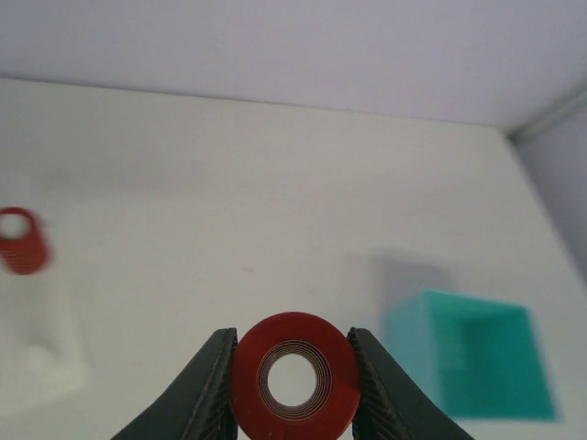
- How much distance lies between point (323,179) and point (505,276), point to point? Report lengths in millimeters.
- It comes to 294mm.
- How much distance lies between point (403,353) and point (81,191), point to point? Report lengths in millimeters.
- It comes to 323mm.
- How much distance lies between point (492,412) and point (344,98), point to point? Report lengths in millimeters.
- It comes to 398mm.
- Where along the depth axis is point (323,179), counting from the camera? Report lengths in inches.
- 16.7in or so.
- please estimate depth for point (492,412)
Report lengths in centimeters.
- Its depth is about 36.0cm.
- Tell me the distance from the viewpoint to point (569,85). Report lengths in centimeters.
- Point (569,85) sits about 58.0cm away.
